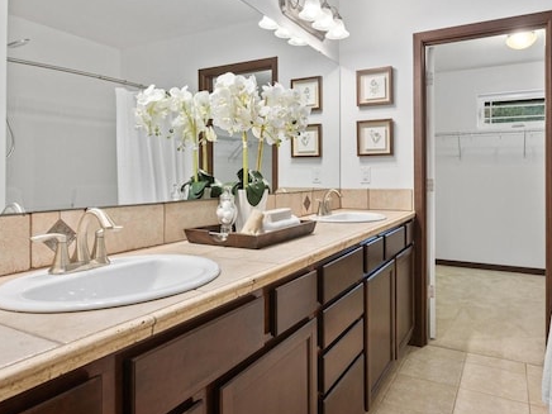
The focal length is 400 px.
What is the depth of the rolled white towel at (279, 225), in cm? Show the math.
Endpoints: (263, 224), (301, 223)
Real span ~ 14.1 cm
Apparent span = sqrt((301 - 263)**2 + (224 - 223)**2) = 38 px
Distance = focal length * real span / apparent span = 400 * 14.1 / 38 = 148.4 cm
